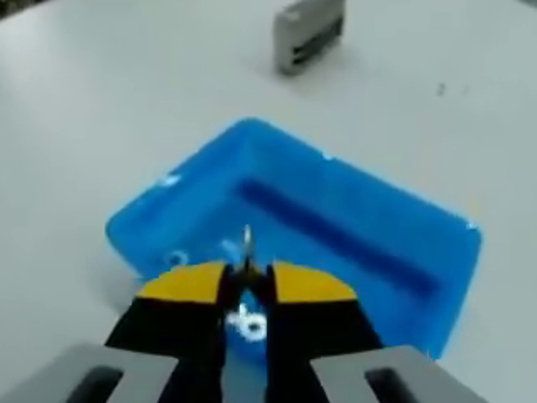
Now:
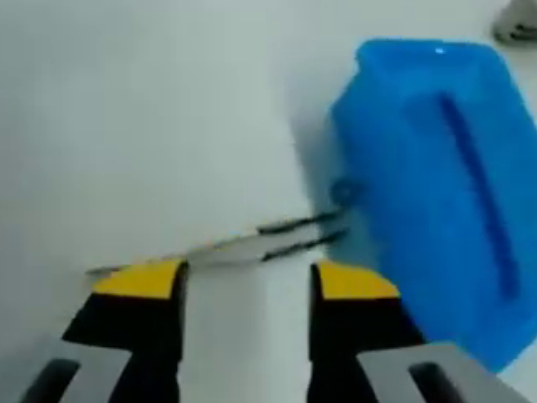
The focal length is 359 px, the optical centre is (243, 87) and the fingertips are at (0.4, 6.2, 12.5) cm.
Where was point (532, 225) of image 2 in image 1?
[396, 231]
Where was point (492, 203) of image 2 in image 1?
[347, 238]
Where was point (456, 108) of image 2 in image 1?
[260, 183]
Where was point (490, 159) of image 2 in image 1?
[318, 206]
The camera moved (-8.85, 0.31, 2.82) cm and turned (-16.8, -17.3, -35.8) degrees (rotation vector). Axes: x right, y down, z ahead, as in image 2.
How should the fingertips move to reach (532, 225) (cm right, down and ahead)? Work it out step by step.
Match in image 1: (396, 231)
Lens distortion: too large to triangulate
Estimated depth ~ 15.6 cm
Right of the camera ~ 18.0 cm
Down from the camera ~ 8.6 cm
Offset = (right, down, depth) - fingertips = (18.0, 8.6, 15.6) - (0.4, 6.2, 12.5) = (17.6, 2.4, 3.1) cm
Would the fingertips close on that exact spot? no
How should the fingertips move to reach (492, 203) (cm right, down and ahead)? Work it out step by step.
Match in image 1: (347, 238)
Lens distortion: too large to triangulate
Estimated depth ~ 18.6 cm
Right of the camera ~ 16.5 cm
Down from the camera ~ 7.7 cm
Offset = (right, down, depth) - fingertips = (16.5, 7.7, 18.6) - (0.4, 6.2, 12.5) = (16.1, 1.5, 6.1) cm
Would the fingertips close on that exact spot? no
